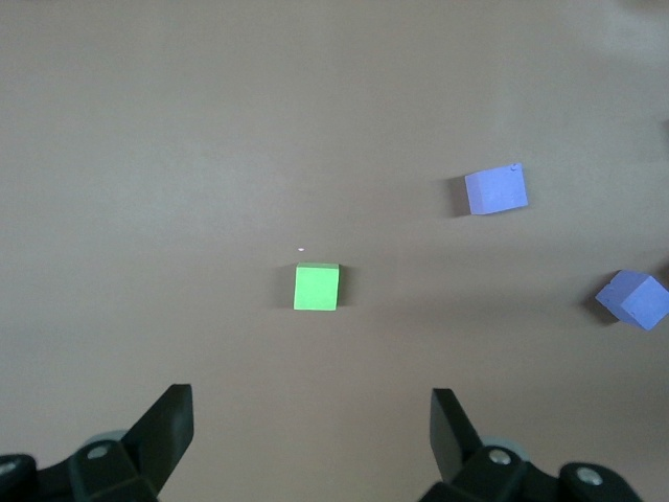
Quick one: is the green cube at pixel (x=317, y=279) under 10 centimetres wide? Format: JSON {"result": true}
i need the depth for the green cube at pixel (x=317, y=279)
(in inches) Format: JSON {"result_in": 22.4}
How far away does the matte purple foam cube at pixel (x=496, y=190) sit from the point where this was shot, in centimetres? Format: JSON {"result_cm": 55.9}
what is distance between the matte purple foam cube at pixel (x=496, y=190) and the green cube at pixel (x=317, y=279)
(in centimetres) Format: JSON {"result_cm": 27.7}
